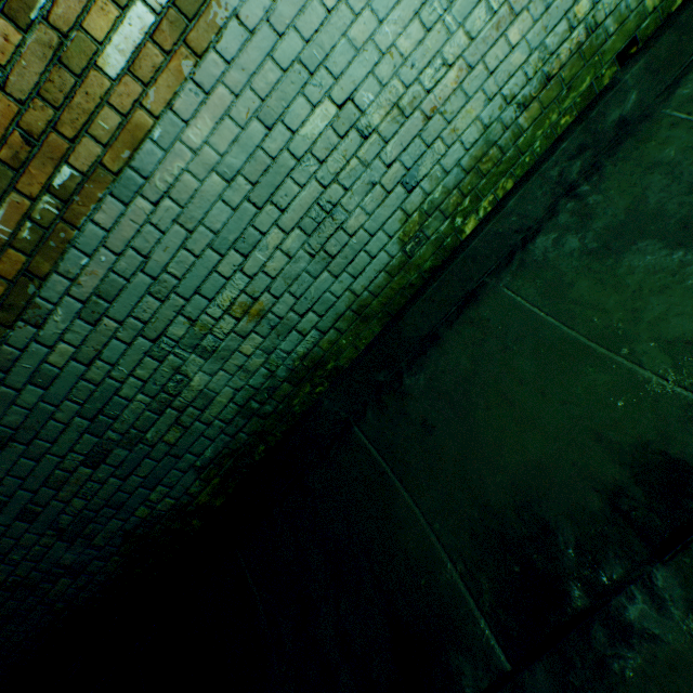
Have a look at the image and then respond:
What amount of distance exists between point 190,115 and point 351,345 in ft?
4.77

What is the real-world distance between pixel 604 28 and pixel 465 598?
299cm

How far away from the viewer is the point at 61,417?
77.5 inches

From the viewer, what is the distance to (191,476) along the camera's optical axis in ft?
7.76

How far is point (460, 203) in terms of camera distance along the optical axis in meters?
2.06

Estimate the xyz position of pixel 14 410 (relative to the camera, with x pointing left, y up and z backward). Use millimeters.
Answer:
(1807, -351, -1887)

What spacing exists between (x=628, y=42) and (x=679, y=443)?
217cm

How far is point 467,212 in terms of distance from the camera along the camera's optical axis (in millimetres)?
2096

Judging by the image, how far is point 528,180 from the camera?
6.60 feet

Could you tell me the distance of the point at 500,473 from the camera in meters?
1.72

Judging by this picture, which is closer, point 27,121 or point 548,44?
point 27,121

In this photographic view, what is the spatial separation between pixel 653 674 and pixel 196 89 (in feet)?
9.24

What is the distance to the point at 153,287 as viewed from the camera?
71.4 inches

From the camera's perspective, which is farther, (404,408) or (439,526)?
(404,408)

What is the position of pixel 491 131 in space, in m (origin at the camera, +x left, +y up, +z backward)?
(-0.81, 1.20, -1.94)

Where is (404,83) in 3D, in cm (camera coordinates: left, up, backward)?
(-29, 131, -173)

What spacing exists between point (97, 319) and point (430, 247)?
190 cm

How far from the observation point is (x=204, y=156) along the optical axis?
1.64m

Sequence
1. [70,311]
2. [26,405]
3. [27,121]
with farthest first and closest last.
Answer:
[26,405] > [70,311] > [27,121]

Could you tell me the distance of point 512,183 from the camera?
6.87ft

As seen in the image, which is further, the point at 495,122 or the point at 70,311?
the point at 495,122

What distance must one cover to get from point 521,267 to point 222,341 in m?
1.81

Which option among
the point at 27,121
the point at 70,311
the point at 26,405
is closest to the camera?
the point at 27,121
